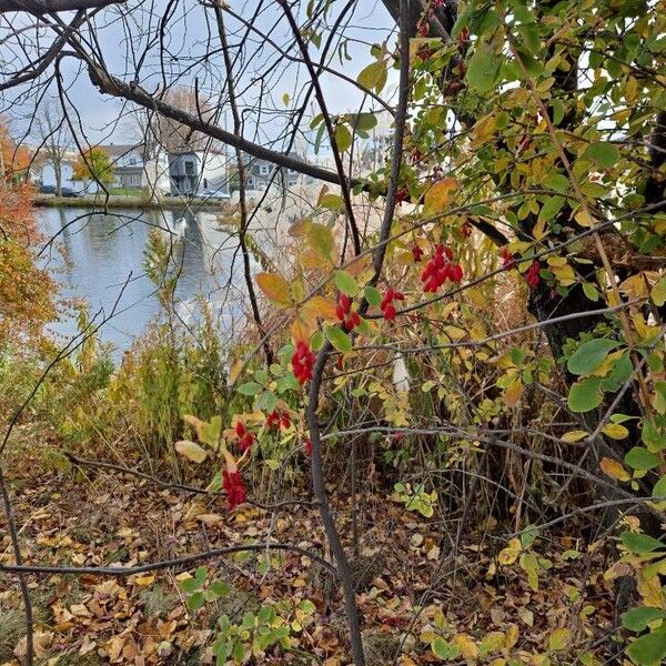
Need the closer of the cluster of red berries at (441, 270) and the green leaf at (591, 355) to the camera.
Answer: The green leaf
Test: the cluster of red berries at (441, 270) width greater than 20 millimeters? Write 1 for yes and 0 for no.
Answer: 1
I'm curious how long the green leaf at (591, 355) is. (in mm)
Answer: 39 millimeters
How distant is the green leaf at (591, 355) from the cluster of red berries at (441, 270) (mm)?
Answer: 179 millimeters
